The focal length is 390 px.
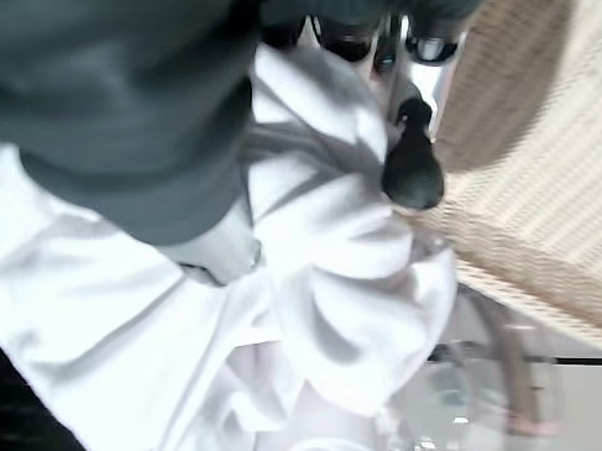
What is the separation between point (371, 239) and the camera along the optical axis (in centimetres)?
10.2

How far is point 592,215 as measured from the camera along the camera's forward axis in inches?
12.23

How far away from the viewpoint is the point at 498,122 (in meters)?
0.28

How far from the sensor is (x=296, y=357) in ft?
0.35

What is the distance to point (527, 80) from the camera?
0.26 m

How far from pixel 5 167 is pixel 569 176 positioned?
0.34 meters

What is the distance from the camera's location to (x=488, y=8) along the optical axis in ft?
0.77

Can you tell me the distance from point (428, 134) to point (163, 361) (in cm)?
10.9

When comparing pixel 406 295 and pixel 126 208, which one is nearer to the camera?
pixel 126 208

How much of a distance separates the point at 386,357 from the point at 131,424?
3.39 inches

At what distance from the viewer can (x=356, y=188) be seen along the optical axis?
10.2 centimetres

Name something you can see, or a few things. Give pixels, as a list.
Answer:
- white folds (296,320)

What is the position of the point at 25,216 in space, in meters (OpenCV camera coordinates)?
(-0.087, -0.003, 0.121)

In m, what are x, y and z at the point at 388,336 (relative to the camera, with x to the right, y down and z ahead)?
(0.023, 0.030, 0.104)

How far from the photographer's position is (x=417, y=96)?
12.4 centimetres

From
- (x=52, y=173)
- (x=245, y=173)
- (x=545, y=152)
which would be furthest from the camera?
(x=545, y=152)

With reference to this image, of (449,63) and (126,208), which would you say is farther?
(449,63)

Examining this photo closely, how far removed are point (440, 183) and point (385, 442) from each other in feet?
0.33
